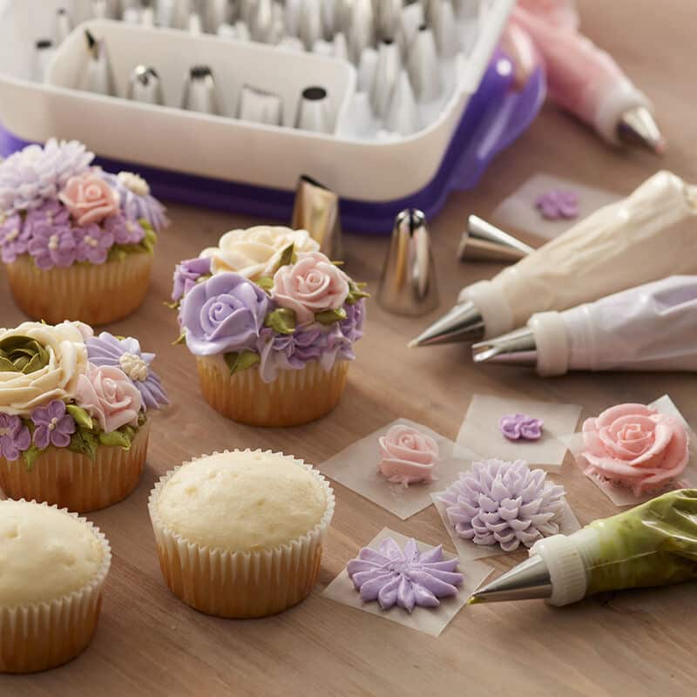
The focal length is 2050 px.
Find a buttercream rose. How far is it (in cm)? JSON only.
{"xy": [256, 250], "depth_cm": 83.1}
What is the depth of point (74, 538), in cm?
71.6
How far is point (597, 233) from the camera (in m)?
0.897
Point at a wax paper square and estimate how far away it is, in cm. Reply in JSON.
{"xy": [418, 613], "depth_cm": 74.1}
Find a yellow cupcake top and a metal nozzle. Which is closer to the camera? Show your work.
Yellow cupcake top: pixel (241, 501), depth ≈ 73.1 cm
Metal nozzle: pixel (490, 243), depth ≈ 93.8 cm
Depths: 73.1 < 93.8
Closer to the camera: yellow cupcake top
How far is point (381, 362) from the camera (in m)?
0.874
